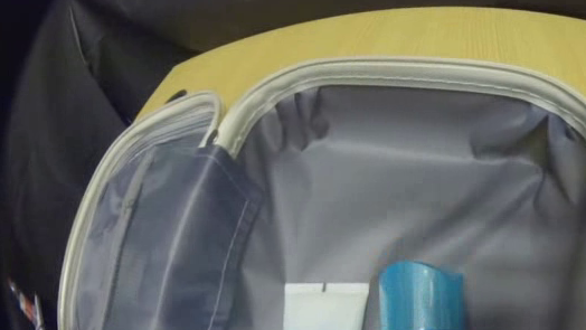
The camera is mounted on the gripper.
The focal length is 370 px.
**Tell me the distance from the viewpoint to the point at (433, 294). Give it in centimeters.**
12.2cm

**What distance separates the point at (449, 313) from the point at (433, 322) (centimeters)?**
0.8cm

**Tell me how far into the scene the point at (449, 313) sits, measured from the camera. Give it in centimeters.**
11.7cm

